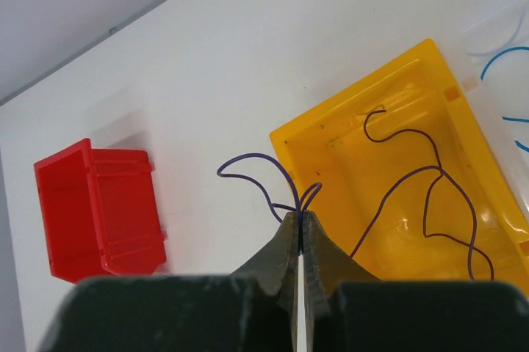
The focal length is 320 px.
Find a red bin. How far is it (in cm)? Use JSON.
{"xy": [103, 234], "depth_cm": 33.0}
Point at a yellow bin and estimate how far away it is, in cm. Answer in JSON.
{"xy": [326, 153], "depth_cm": 26.9}
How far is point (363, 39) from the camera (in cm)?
27.8
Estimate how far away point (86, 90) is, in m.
0.464
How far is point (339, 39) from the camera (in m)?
0.288
